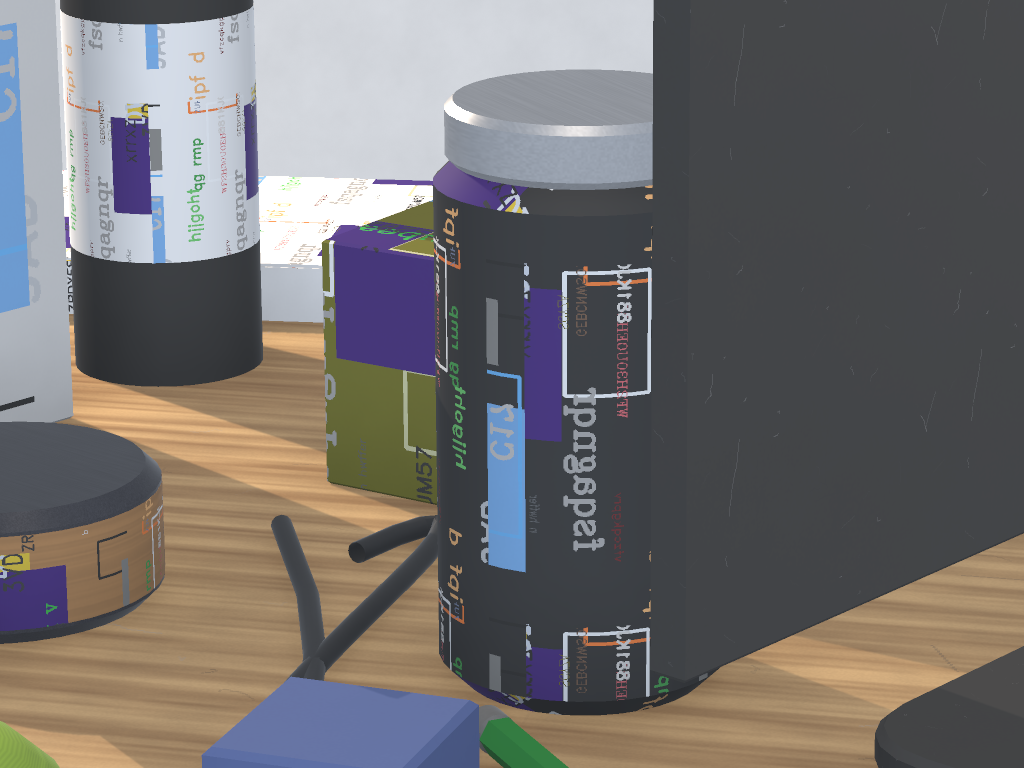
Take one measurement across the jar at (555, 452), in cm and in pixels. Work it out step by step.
Physical size: about 15.5 cm
Endpoints: (513, 74), (585, 715)
Apparent size = sqrt((585 - 513)^2 + (715 - 74)^2) = 645 px
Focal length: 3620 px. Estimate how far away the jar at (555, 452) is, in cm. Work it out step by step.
Distance = focal length * physical size / apparent size = 3620 * 15.5 / 645 = 87.0 cm
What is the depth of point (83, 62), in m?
1.110
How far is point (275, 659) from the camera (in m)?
0.906
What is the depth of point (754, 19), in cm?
61.4
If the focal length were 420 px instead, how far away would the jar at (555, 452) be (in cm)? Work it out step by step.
Distance = focal length * physical size / apparent size = 420 * 15.5 / 645 = 10.1 cm
